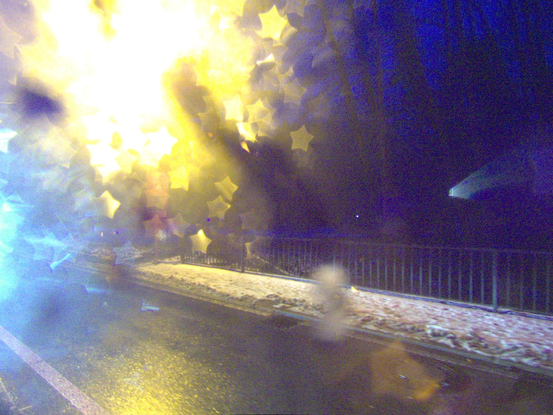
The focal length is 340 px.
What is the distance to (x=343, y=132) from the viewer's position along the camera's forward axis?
12285 millimetres

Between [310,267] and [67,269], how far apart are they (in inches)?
328

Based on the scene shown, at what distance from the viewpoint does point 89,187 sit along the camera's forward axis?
183 feet

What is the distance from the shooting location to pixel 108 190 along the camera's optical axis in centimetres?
7230

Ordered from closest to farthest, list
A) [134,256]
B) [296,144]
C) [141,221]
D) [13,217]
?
[134,256], [296,144], [13,217], [141,221]

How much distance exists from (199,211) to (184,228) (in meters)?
4.47

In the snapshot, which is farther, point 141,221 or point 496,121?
point 141,221

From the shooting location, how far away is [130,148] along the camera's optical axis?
1480cm

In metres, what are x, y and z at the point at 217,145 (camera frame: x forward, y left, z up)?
(14.77, 2.54, 2.59)

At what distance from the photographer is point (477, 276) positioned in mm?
17337

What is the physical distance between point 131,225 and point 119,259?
36.1 meters

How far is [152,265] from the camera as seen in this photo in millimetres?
10925

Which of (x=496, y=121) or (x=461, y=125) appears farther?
(x=461, y=125)

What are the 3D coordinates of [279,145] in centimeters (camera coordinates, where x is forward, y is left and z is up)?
(1939, -14, 341)

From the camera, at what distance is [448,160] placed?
17665 millimetres

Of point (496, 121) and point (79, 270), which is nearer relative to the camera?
point (79, 270)

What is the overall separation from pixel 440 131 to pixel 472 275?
7.46 m

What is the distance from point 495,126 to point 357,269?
1400 centimetres

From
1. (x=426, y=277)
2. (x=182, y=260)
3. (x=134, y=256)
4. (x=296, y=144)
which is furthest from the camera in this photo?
(x=296, y=144)

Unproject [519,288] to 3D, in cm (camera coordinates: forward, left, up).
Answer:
(1832, -1276, -412)

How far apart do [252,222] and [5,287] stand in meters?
47.6

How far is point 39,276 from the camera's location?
882cm

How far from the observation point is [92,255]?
44.2 ft
